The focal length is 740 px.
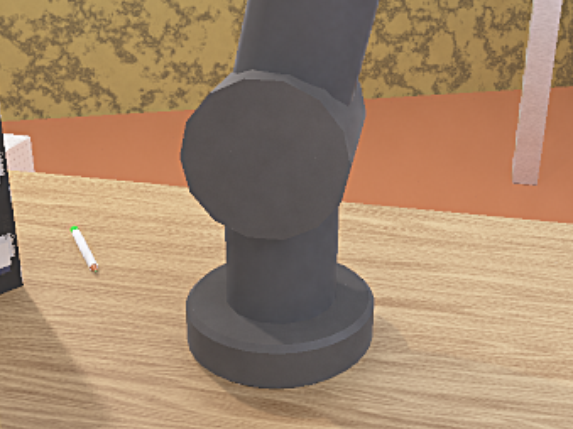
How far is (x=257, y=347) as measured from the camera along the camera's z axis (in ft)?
1.617

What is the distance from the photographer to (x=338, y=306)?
0.533 m

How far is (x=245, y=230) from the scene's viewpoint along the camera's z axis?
1.540ft

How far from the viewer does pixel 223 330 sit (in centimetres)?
50.8

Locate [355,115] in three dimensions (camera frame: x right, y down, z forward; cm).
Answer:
(4.6, -6.6, 48.7)

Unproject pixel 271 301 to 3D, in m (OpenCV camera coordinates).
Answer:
(-0.009, 0.059, 0.508)

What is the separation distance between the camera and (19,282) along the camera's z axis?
2.066 feet

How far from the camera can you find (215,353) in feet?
1.667

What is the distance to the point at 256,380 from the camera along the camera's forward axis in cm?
50.1

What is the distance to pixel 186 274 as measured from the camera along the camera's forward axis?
2.128ft

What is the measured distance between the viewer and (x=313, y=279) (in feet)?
1.665
